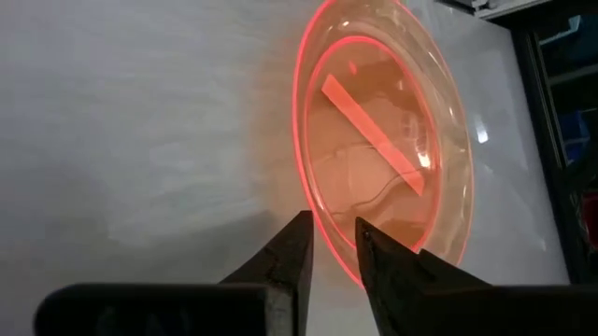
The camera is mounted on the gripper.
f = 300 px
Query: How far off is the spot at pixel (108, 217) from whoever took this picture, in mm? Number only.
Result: 85
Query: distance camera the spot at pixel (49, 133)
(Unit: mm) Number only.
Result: 79
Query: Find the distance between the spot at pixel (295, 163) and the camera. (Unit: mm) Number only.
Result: 129
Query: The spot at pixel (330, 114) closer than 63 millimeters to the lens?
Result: no
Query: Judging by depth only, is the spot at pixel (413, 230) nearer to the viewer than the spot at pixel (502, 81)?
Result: yes
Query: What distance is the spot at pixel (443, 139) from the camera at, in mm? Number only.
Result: 210
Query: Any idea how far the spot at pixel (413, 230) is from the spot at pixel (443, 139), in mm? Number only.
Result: 78
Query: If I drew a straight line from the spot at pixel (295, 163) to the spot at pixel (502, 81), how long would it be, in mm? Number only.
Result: 319
